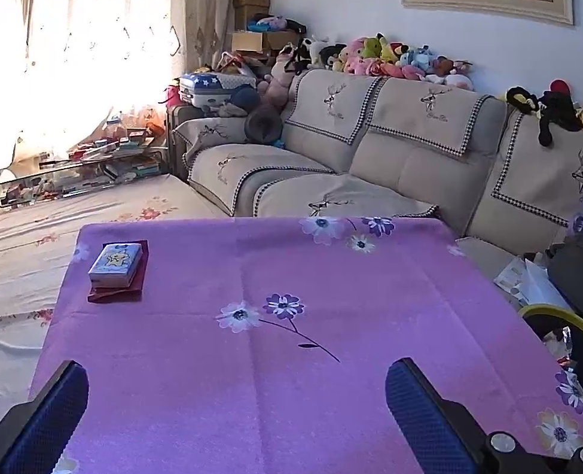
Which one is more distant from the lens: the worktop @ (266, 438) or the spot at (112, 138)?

spot at (112, 138)

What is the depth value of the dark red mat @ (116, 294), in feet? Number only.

1.4

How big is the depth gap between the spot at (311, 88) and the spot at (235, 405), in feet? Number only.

6.1

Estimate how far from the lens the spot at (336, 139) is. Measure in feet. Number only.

6.5

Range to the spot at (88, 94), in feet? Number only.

7.5

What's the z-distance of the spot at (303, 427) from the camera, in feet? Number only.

0.9

